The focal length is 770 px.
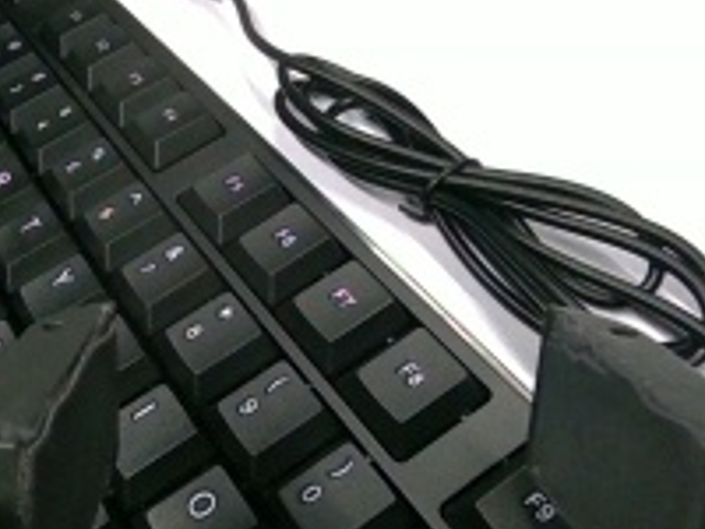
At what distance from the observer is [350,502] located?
11.4cm

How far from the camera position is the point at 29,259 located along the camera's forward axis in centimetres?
15.2

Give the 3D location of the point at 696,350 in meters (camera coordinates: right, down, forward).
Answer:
(0.061, 0.016, 0.147)

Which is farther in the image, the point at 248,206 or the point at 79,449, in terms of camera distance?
the point at 248,206

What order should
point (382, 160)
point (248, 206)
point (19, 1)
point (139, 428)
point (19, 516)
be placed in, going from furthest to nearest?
point (19, 1) > point (382, 160) > point (248, 206) > point (139, 428) > point (19, 516)

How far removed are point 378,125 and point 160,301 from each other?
81mm

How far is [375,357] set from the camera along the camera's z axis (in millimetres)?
130

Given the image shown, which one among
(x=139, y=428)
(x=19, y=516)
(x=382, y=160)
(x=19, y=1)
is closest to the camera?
(x=19, y=516)

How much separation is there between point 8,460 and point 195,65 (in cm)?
18.2

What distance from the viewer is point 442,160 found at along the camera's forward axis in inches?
6.74

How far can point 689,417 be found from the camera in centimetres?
7.3

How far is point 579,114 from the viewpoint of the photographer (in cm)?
19.6

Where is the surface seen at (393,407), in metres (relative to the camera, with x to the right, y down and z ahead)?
(0.006, 0.023, 0.123)

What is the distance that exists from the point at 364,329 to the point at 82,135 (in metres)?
0.087

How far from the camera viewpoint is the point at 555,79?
0.205 metres

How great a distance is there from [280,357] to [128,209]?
0.162 feet

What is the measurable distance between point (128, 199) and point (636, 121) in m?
0.120

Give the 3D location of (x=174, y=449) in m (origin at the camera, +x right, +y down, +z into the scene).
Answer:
(-0.029, 0.030, 0.122)

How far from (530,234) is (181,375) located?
7.9 cm

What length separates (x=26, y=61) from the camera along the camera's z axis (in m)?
0.194

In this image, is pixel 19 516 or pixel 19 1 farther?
pixel 19 1

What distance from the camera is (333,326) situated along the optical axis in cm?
13.4

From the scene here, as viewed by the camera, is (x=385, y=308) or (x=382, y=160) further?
(x=382, y=160)
